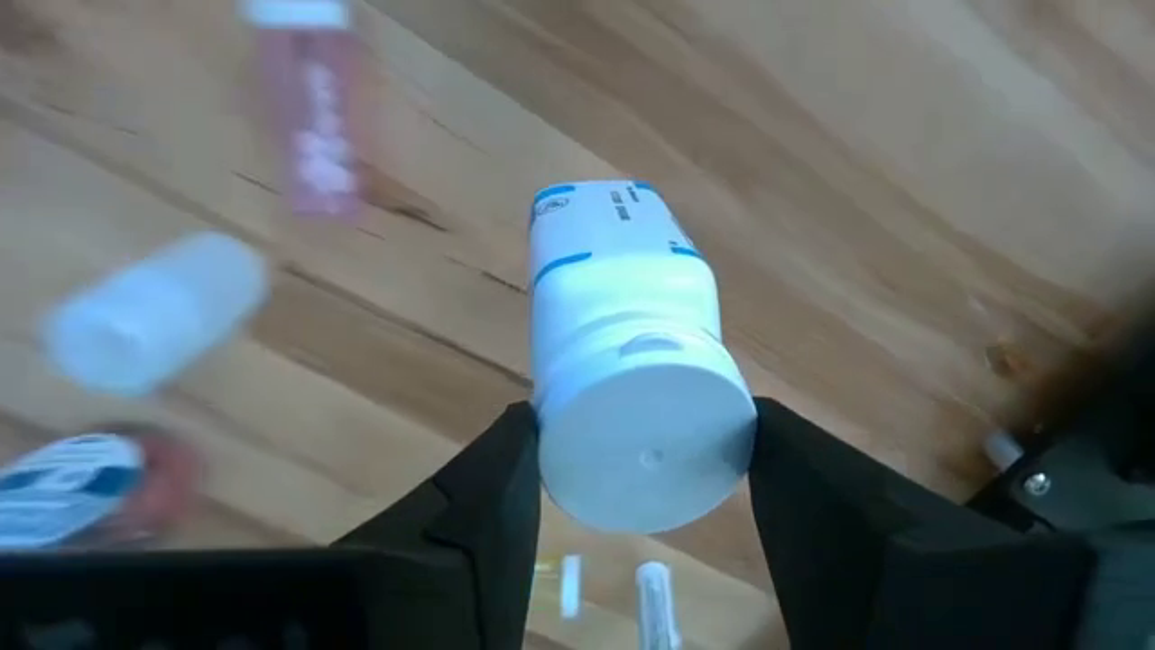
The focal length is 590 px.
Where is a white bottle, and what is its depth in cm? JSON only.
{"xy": [643, 403], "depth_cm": 9.5}
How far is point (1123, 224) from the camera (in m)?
0.21
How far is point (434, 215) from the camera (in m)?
0.20
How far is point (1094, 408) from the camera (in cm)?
22.2
